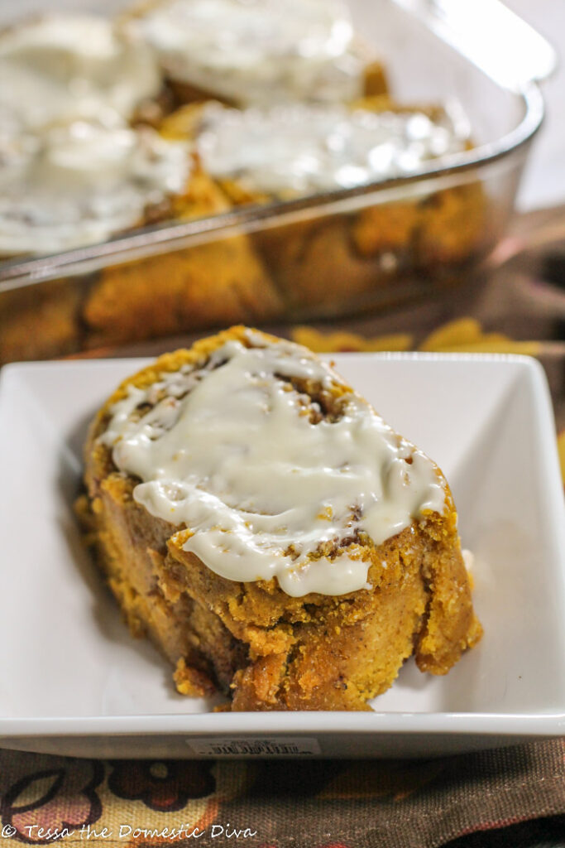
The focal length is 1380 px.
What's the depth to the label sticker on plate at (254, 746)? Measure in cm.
31.3
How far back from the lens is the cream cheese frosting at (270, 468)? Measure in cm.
33.5
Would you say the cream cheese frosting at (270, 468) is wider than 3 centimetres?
yep
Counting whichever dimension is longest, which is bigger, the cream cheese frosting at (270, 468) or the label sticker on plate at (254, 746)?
cream cheese frosting
